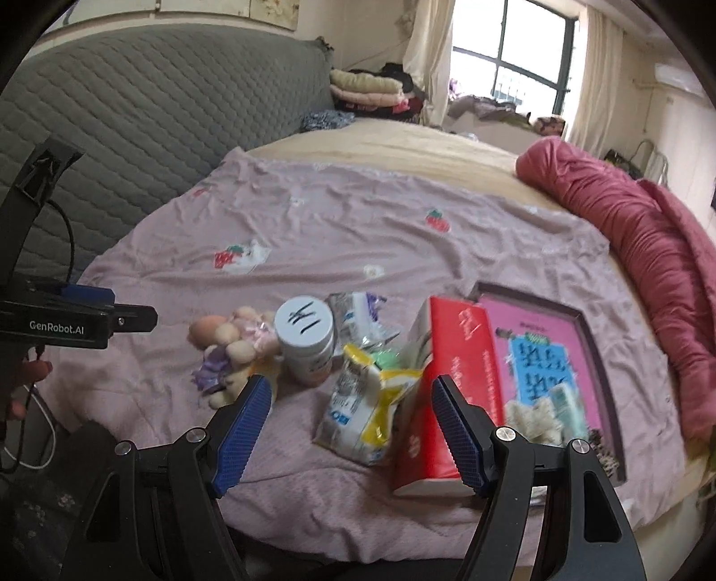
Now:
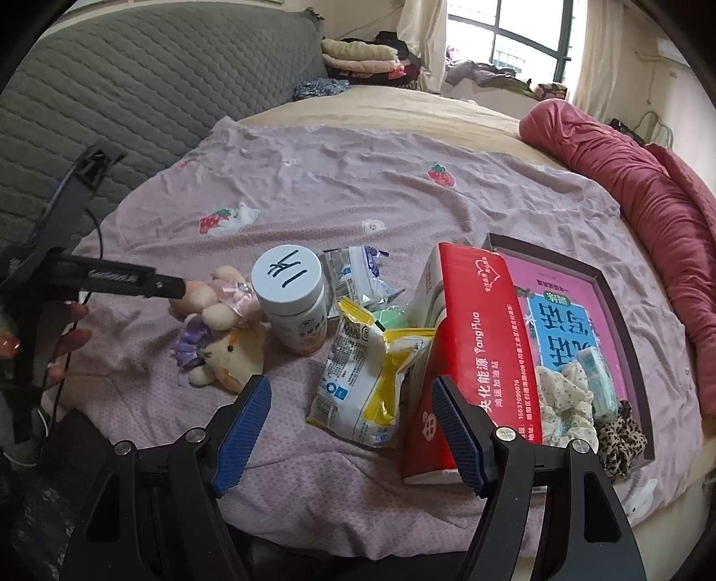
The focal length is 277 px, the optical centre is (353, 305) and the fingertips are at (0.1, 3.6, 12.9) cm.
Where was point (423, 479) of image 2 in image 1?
[409, 491]
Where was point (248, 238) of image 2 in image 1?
[260, 278]
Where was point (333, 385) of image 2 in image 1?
[337, 412]
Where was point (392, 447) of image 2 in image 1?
[385, 464]
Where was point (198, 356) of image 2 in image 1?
[220, 384]
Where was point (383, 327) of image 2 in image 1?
[380, 367]
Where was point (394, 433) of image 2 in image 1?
[387, 453]
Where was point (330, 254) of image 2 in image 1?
[335, 298]
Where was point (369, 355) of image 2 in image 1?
[368, 390]
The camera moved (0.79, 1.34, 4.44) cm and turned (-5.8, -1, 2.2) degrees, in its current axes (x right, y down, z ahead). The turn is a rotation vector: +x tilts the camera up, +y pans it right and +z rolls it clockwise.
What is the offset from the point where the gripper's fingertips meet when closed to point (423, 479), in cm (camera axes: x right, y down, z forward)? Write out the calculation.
Match in image 1: (409, 491)
Lens distortion: too large to triangulate
Estimated depth: about 14.5 cm
Right of the camera: about 4.4 cm
Down from the camera: about 10.9 cm
From the fingertips = (right, down, depth) - fingertips = (4.4, 10.9, 14.5) - (0.1, 3.6, 12.9) = (4.3, 7.3, 1.6) cm
If I closed now, would that point be between the fingertips? no
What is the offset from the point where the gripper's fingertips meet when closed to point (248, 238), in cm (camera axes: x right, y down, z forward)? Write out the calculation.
Match in image 1: (260, 278)
Lens distortion: too large to triangulate
Estimated depth: about 32.3 cm
Right of the camera: about -13.2 cm
Down from the camera: about -8.4 cm
From the fingertips = (right, down, depth) - fingertips = (-13.2, -8.4, 32.3) - (0.1, 3.6, 12.9) = (-13.3, -12.0, 19.4) cm
If I closed now, would that point be between the fingertips? no
